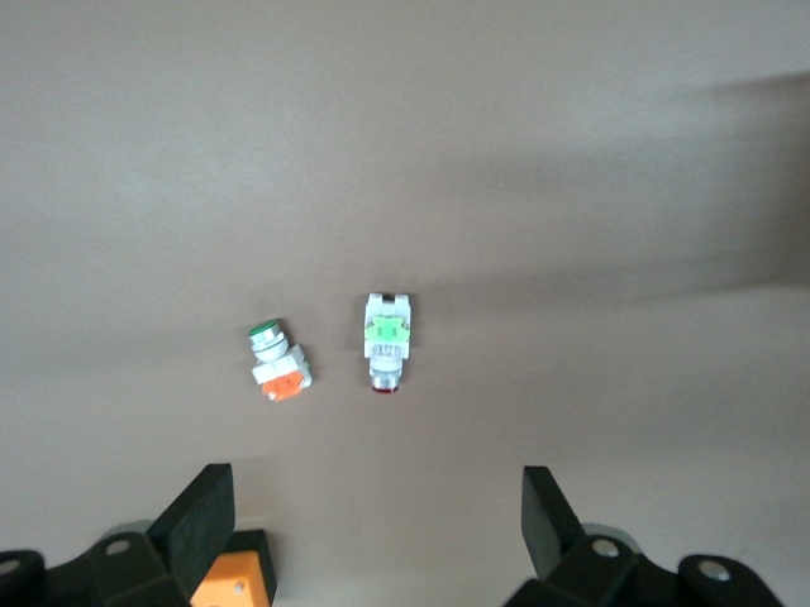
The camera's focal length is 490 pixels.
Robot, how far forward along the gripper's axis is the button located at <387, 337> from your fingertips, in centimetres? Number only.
23.9
